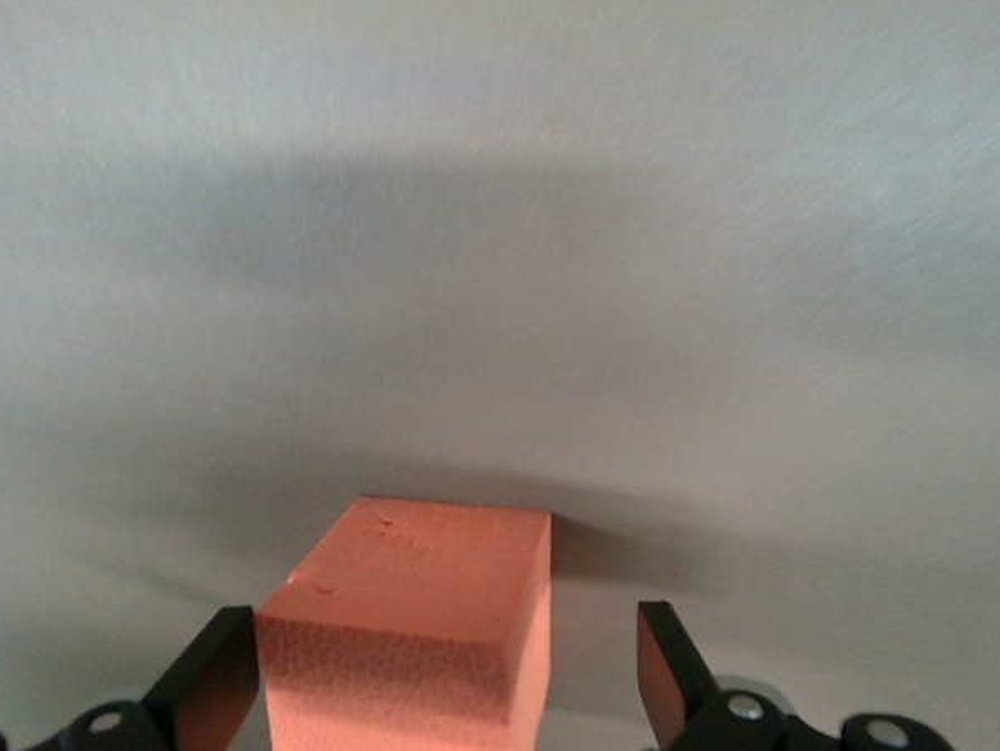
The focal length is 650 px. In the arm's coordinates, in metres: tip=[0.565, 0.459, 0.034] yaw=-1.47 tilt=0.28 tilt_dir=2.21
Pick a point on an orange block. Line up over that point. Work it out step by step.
Orange block: at (403, 643)
Spot straight below the gripper: (448, 614)
Error right in the image ≈ -0.001 m
Error up in the image ≈ 0.013 m (measured parallel to the ground, though from here the point appears below the landing spot)
Image right, in the arm's axes = (cos(yaw), sin(yaw)) = (cos(-1.47), sin(-1.47)) = (0.101, -0.995)
Image up, in the arm's axes = (-sin(yaw), cos(yaw)) = (0.995, 0.101)
Move = error right * image right + error up * image up = -0.001 * (0.101, -0.995) + 0.013 * (0.995, 0.101) = (0.013, 0.002) m
Goal = tip + move = (0.565, 0.459) + (0.013, 0.002) = (0.578, 0.461) m
Length of the move = sqrt(0.013^2 + 0.002^2) = 0.013 m
Already lined up (within 0.02 m)? 0.013 < 0.02, so yes
